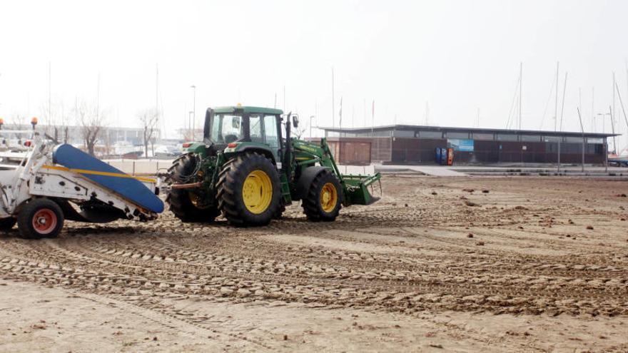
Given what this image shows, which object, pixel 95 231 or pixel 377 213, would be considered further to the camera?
pixel 377 213

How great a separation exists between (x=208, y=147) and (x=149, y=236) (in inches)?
107

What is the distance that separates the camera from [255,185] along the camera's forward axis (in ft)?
45.2

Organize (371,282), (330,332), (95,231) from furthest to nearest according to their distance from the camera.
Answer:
(95,231) > (371,282) > (330,332)

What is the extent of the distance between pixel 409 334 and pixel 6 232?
8.32 metres

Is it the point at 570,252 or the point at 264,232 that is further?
the point at 264,232

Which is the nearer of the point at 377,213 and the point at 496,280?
the point at 496,280

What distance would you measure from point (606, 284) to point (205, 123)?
8.77m

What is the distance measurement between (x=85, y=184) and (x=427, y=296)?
6.60 meters

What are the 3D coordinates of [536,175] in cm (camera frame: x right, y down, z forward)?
(1235, -4, 3934)

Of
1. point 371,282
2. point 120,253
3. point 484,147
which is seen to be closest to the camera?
point 371,282

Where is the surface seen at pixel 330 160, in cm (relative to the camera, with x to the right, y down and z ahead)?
(38, -37, 1586)

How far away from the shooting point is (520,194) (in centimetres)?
2442

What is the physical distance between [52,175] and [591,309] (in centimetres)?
830

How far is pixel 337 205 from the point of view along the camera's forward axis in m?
15.1

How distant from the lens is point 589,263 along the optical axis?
32.0 ft

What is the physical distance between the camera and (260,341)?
590 centimetres

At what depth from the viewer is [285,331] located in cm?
620

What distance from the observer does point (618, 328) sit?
6.43 m

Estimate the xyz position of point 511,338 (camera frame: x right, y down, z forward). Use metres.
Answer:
(1.69, 1.39, 6.07)

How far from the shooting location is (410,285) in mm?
8164

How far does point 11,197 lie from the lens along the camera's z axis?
36.4 ft

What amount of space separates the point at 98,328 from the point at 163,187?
766cm
